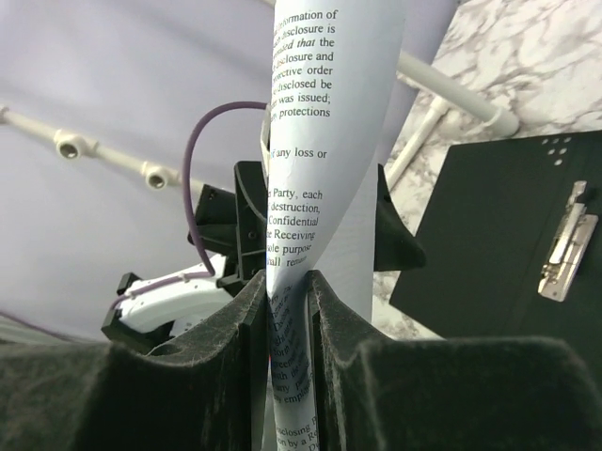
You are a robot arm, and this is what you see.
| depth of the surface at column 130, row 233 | 78.0 cm |
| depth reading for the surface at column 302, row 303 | 13.1 cm |
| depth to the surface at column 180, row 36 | 71.2 cm |
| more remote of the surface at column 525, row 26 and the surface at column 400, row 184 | the surface at column 400, row 184 |
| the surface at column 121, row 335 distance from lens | 50.8 cm |
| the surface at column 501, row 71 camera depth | 60.5 cm |
